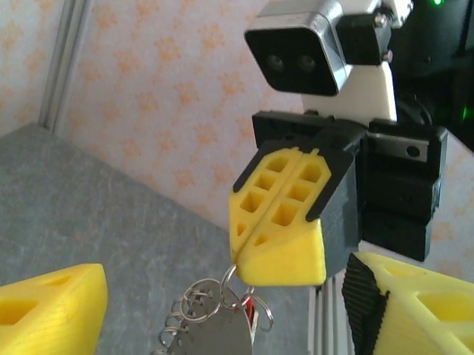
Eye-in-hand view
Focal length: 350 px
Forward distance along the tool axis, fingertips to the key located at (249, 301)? about 1.7 in
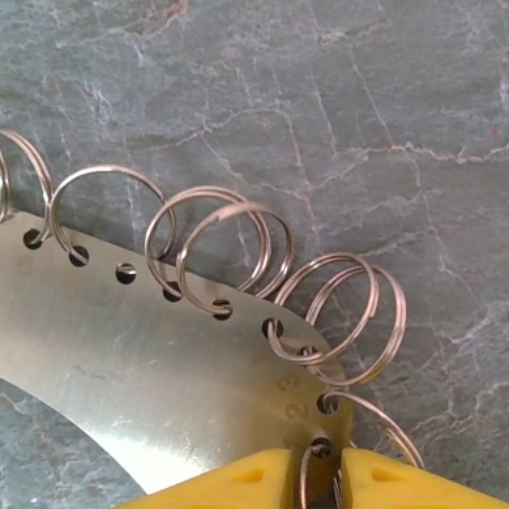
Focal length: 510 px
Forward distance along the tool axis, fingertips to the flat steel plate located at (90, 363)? about 0.6 in
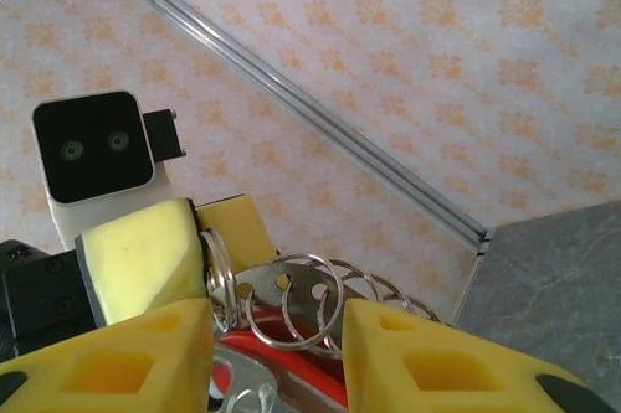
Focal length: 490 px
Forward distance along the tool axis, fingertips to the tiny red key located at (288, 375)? about 0.9 in
